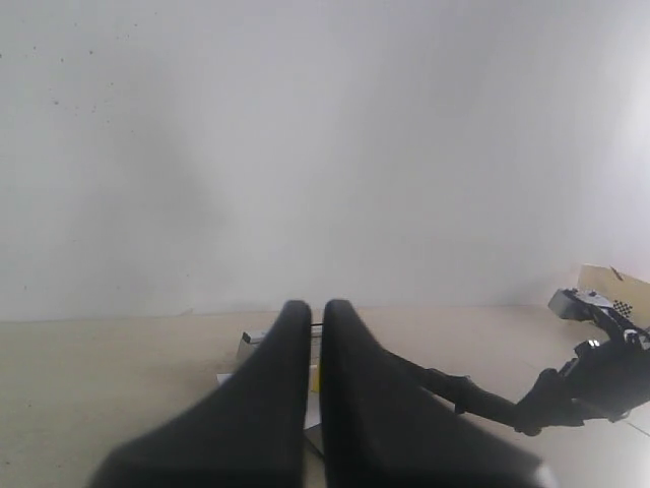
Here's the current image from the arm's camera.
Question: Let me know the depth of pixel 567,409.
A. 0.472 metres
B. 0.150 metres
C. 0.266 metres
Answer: A

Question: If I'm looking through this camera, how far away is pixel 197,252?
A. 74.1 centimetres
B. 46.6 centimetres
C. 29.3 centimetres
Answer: A

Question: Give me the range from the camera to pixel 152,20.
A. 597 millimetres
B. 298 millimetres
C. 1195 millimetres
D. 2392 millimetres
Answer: A

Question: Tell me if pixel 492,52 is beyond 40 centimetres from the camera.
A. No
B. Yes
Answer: B

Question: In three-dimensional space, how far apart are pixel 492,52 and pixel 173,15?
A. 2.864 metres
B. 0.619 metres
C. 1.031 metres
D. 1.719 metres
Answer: B

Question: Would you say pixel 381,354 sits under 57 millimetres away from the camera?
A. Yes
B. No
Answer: B

